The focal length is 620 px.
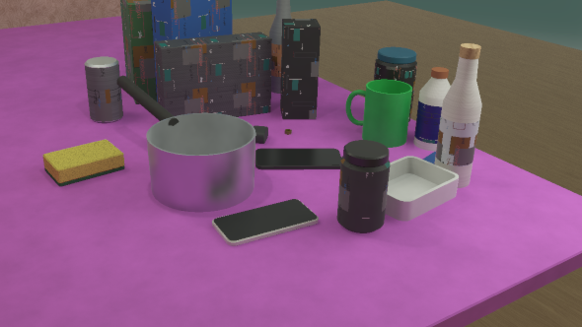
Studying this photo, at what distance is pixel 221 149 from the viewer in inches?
41.89

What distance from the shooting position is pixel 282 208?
3.073 ft

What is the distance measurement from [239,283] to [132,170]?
0.36 metres

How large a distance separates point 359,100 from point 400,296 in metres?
0.69

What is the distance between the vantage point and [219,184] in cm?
92.2

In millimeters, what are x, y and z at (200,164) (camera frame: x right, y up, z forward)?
(-131, -2, 898)

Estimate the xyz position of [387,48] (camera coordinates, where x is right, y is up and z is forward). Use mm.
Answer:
(193, 231, 1250)

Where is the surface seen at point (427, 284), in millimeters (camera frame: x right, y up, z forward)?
(171, -151, 795)

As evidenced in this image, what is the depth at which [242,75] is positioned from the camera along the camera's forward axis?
1249 mm

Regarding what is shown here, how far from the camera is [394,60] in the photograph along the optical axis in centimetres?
120.1

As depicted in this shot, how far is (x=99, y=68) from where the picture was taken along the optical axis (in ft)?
3.87

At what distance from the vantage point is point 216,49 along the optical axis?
3.947 feet

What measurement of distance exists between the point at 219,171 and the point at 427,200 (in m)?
0.32

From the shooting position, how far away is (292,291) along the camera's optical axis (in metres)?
0.77

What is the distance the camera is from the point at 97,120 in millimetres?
1229

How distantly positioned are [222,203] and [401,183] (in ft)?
0.99
